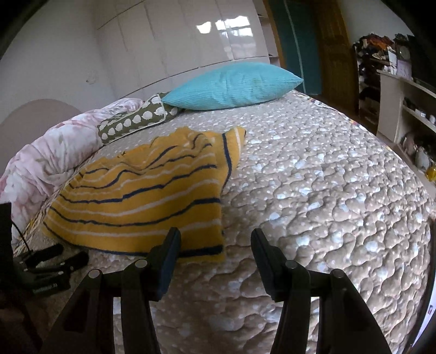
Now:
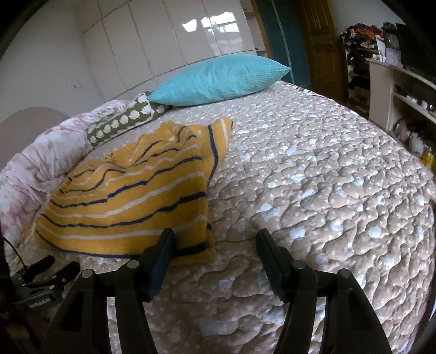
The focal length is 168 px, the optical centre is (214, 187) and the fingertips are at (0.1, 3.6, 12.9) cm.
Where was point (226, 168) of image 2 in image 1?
[238, 177]
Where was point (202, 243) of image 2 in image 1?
[215, 246]
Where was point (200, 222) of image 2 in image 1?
[214, 226]
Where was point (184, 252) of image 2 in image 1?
[194, 253]
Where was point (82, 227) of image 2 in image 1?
[94, 224]
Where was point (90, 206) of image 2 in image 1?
[103, 204]
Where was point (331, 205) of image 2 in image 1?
[334, 219]
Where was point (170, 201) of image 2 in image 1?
[186, 206]
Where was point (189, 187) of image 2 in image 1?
[204, 193]
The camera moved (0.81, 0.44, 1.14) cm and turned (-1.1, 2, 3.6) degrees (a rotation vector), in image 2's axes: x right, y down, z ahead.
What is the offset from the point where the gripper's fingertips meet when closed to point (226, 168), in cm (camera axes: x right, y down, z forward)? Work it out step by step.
Same point in image 1: (238, 177)
Lens distortion: small
With the camera's turn undone = (238, 177) rotated by (1.1, -2, -3.6) degrees = (231, 173)
Shift in x = 231 − 226 = 5 px, too small to triangulate
Depth by eye ≈ 19.6 cm
Right of the camera = (x − centre x) × depth ÷ focal length = (226 − 214) × 19.6 ÷ 168 = 1.4 cm
Down from the camera = (y − centre y) × depth ÷ focal length = (168 − 187) × 19.6 ÷ 168 = -2.2 cm
From the fingertips = (right, down, depth) − fingertips = (1.4, -2.2, 19.6) − (0.1, 3.6, 12.9) = (1.3, -5.8, 6.7) cm
Would closing now pinch that exact spot? no
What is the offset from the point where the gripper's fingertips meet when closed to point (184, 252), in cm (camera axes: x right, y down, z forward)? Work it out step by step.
Same point in image 1: (194, 253)
Lens distortion: too large to triangulate
Depth by eye ≈ 11.3 cm
Right of the camera ≈ -2.2 cm
Down from the camera ≈ 4.7 cm
From the fingertips = (right, down, depth) − fingertips = (-2.2, 4.7, 11.3) − (0.1, 3.6, 12.9) = (-2.3, 1.1, -1.6) cm
Would closing now pinch that exact spot? maybe
